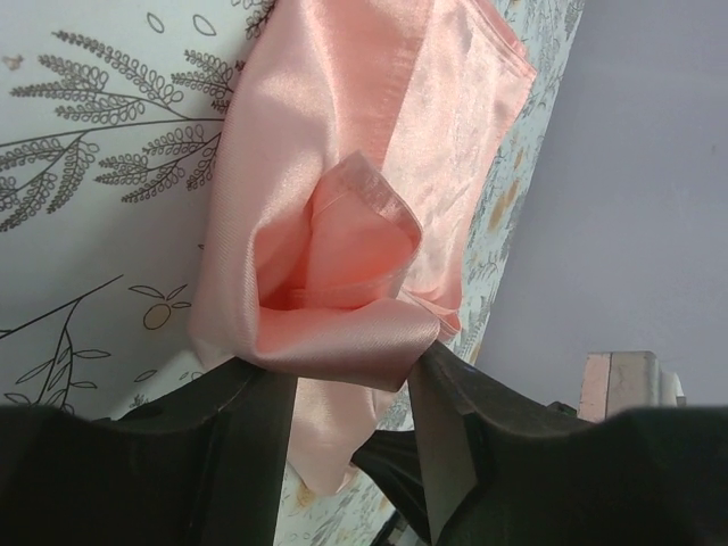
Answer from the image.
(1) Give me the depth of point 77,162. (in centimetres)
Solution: 9.4 cm
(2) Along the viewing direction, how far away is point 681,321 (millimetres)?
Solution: 502 mm
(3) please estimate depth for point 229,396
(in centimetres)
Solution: 8.3 cm
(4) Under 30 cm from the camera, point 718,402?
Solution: nope
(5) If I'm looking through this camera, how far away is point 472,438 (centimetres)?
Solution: 6.6 cm
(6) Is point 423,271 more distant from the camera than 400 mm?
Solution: nope
